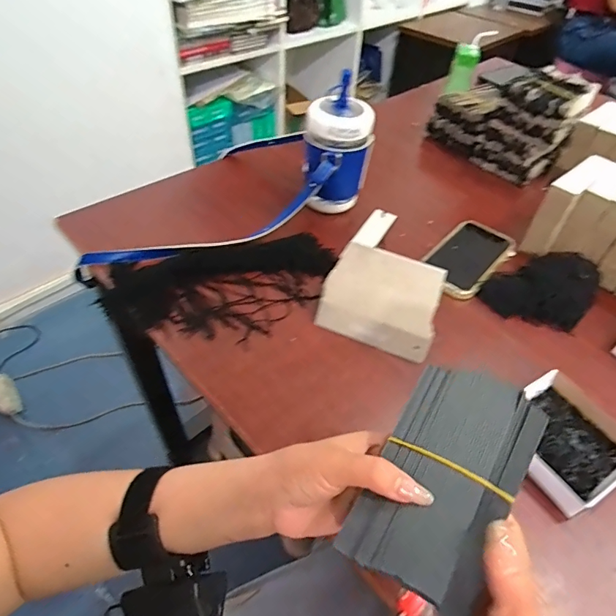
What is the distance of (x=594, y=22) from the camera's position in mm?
1910

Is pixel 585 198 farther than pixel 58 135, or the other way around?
pixel 58 135

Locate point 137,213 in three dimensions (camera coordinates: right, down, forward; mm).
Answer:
(-256, -141, 653)

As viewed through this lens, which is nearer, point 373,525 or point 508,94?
point 373,525

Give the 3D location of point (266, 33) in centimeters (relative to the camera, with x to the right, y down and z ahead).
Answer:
(-14.4, -95.8, 152.3)

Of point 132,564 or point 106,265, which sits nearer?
point 132,564

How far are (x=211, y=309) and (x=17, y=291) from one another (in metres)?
1.25

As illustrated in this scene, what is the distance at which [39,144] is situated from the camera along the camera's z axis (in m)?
1.23

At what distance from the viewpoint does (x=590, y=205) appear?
56.4 cm

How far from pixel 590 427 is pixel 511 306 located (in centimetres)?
16.5

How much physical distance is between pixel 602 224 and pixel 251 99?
1.45 m

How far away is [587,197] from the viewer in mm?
559

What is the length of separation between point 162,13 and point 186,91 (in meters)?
0.26

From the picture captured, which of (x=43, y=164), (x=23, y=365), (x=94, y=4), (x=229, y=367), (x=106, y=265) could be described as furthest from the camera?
(x=23, y=365)

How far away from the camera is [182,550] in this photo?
290 millimetres

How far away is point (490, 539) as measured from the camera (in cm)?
20.8

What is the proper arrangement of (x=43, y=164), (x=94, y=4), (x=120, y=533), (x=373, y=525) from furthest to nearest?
1. (x=43, y=164)
2. (x=94, y=4)
3. (x=120, y=533)
4. (x=373, y=525)

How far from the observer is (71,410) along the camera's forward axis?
125.8 cm

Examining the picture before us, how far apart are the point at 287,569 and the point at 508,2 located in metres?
2.81

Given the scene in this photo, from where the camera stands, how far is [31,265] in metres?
1.42

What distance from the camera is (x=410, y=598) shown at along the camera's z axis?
32.4 centimetres

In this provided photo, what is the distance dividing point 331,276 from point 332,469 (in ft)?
0.98

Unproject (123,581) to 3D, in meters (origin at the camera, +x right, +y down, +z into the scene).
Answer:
(-0.415, 0.614, 0.982)
